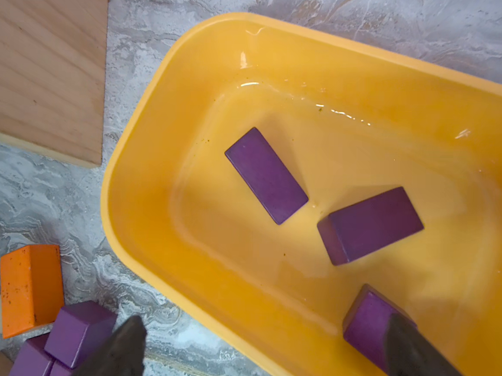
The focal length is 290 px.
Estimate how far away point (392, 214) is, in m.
0.19
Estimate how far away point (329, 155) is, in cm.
21.9
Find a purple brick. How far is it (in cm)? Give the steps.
Location: (260, 168)
Edges: (239, 139), (294, 212)
Apparent size = sqrt((294 - 239)**2 + (212 - 139)**2) = 91 px
Actual size ~ 6.3 cm
Depth = focal length * actual size / apparent size = 290 * 6.3 / 91 = 20.1 cm
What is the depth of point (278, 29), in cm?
18.1
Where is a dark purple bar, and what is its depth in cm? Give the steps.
Location: (370, 312)
Edges: (359, 351), (394, 304)
Apparent size = sqrt((394 - 359)**2 + (351 - 304)**2) = 59 px
Actual size ~ 3.1 cm
Depth = focal length * actual size / apparent size = 290 * 3.1 / 59 = 15.2 cm
